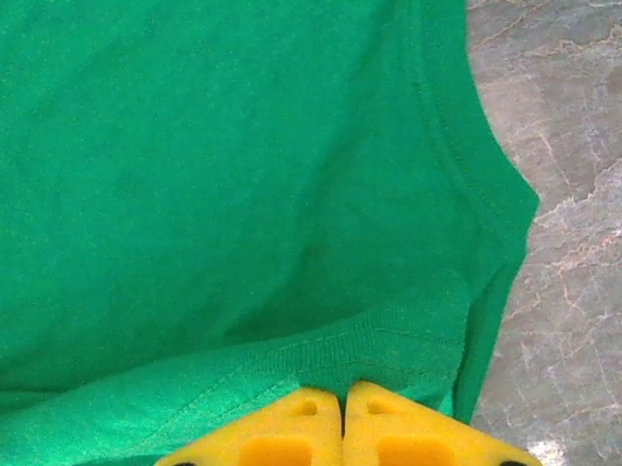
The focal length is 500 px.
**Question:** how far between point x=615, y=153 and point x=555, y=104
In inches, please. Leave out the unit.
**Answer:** 1.3

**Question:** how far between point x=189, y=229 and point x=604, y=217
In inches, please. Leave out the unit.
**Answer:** 7.6

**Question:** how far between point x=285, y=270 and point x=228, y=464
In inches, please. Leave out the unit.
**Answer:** 6.7

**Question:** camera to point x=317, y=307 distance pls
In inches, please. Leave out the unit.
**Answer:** 9.2

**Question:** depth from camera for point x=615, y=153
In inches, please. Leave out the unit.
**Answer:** 8.3

